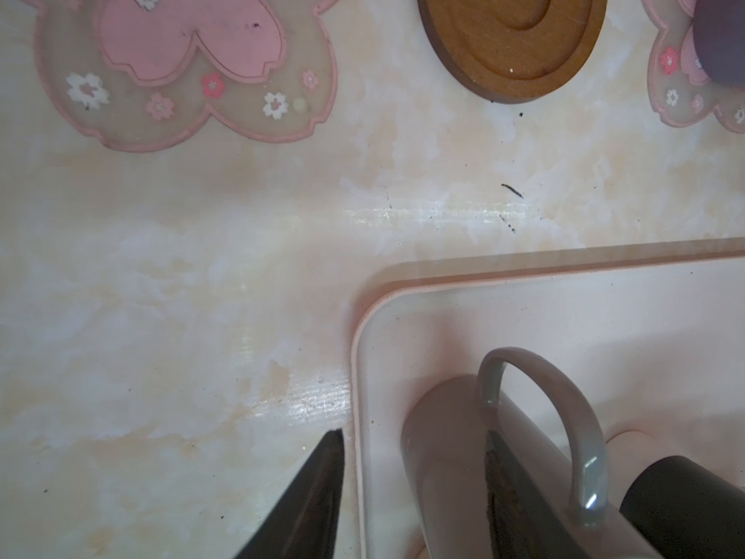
[request] Checking alignment with the brown disc seen at (510, 21): does the arm go left or right?
[reply] right
[request] To center the gripper's aim on the brown disc seen at (510, 21), which vertical direction in the camera picture?
[reply] up
[request] Along the line the hand is pointing, how far ahead of the fingertips does the brown disc seen at (510, 21) lie (inches)? A rough figure will do.
[reply] 6 inches
